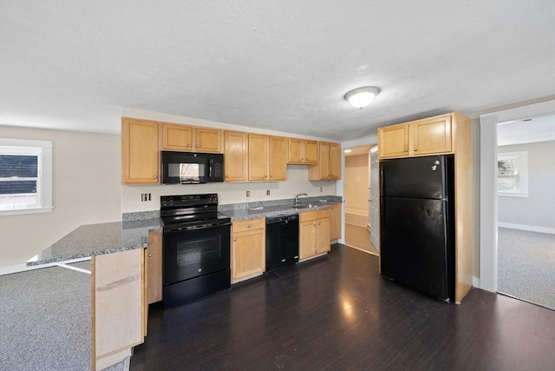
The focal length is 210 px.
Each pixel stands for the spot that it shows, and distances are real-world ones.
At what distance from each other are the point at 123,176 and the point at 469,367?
12.5 feet

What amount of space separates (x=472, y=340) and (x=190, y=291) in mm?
2939

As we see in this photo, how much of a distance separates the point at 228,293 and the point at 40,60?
289cm

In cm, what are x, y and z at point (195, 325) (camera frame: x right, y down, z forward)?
(-85, 144, 220)

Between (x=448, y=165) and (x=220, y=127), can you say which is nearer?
(x=448, y=165)

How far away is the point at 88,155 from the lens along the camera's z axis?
4.00 metres

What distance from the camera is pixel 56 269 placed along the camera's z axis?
11.9ft

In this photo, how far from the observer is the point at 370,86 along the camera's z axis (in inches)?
81.1

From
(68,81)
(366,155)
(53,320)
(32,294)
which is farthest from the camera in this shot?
(366,155)

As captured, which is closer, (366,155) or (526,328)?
(526,328)

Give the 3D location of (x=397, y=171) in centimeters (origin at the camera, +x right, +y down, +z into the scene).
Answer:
(163, -19, 290)

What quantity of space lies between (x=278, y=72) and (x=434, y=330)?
112 inches

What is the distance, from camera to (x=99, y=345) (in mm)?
1677

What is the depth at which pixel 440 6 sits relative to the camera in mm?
1117

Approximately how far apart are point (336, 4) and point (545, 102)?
2.93 m

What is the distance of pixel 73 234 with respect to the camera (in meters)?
2.08

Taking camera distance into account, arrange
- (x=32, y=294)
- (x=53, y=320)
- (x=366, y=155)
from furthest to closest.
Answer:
(x=366, y=155), (x=32, y=294), (x=53, y=320)

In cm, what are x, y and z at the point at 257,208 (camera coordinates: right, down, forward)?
(-36, 41, 391)

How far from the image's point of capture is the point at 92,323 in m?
1.64

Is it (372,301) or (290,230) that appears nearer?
(372,301)

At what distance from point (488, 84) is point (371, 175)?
2.91m

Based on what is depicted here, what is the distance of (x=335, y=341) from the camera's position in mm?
1969

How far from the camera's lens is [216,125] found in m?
3.26
